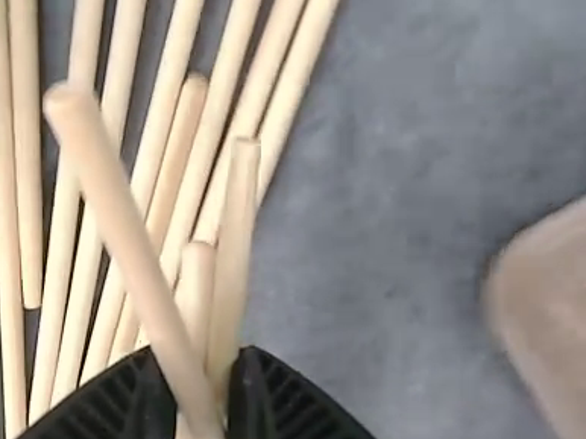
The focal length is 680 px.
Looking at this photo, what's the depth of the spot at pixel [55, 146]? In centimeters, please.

That's 15.7 centimeters.

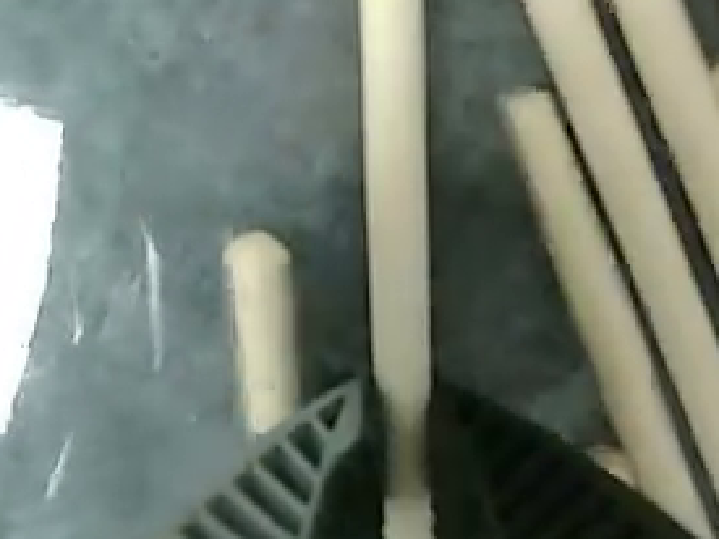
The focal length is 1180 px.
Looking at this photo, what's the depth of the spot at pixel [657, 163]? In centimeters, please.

That's 11.6 centimeters.

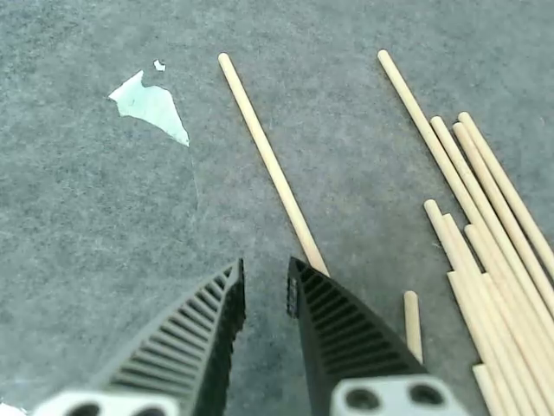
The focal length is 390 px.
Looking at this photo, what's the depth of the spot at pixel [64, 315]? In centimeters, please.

That's 15.1 centimeters.

